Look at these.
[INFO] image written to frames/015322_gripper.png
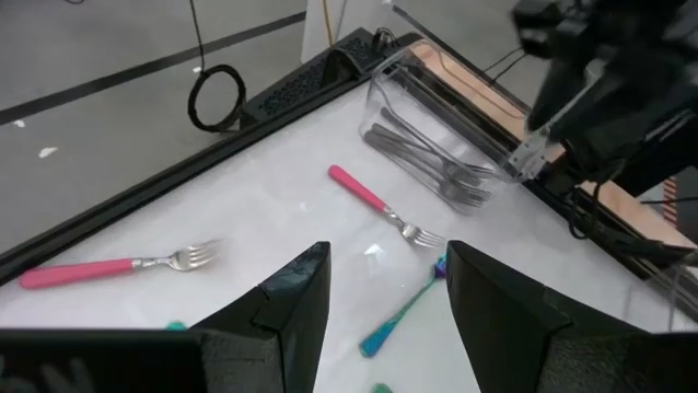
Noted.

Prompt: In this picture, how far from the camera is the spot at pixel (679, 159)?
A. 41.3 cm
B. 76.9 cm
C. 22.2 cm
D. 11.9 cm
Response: B

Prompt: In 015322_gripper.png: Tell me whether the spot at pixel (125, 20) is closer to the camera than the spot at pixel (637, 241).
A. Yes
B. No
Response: B

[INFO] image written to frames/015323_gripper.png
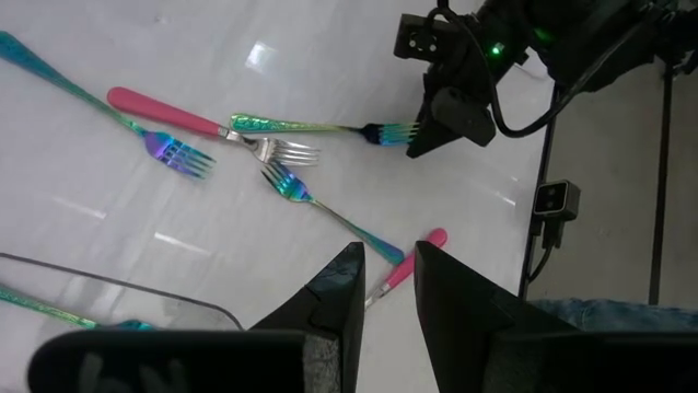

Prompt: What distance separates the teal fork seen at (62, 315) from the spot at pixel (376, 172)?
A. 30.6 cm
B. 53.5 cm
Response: A

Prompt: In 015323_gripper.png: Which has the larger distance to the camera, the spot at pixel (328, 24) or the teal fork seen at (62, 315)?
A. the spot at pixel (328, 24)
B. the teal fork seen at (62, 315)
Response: A

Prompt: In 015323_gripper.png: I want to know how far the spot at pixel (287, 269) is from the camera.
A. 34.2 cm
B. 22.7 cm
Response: A

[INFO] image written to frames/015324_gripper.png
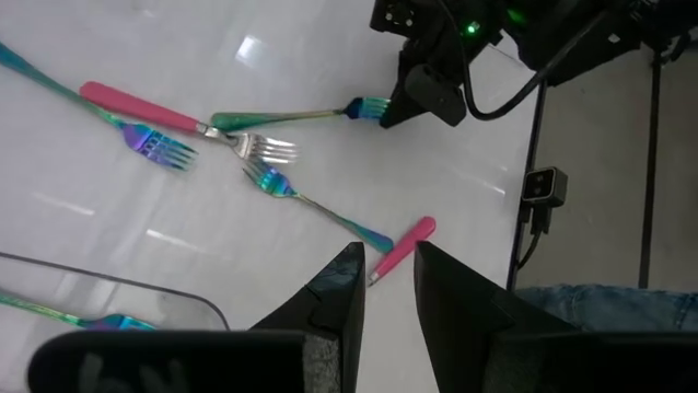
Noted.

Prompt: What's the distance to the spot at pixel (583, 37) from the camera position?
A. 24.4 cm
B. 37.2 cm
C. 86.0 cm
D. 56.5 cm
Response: A

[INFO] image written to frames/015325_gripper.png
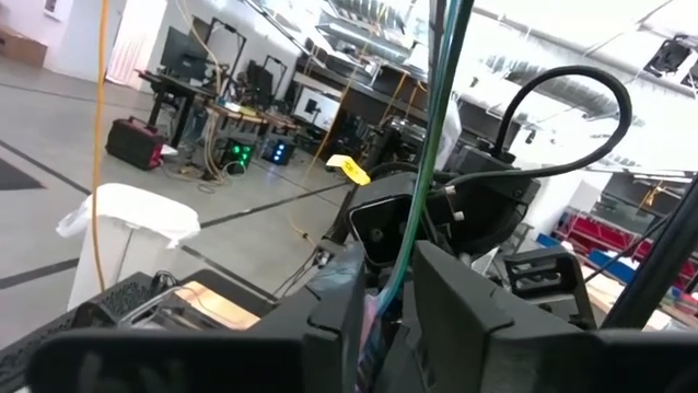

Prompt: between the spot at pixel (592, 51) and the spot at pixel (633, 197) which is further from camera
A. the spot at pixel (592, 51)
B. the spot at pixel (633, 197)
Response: B

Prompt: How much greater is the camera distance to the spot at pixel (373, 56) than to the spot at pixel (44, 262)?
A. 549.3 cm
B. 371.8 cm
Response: B

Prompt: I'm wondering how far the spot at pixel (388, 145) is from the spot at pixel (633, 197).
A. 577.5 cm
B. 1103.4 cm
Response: A

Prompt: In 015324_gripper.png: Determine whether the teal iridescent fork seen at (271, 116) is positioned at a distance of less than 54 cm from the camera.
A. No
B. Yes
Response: B

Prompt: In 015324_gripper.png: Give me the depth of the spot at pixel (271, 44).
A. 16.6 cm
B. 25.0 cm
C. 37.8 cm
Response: C

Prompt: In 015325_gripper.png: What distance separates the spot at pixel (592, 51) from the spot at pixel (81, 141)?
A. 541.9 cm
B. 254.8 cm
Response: A

